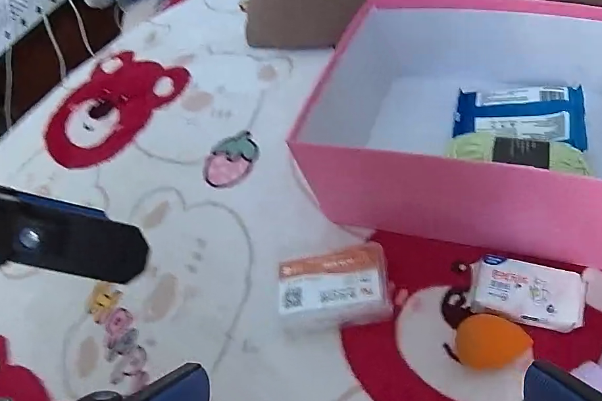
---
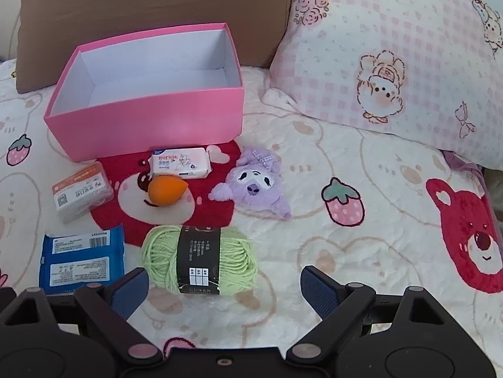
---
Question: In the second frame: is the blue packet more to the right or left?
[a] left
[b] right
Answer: [a] left

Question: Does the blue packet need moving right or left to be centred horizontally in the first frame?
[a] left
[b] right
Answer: [a] left

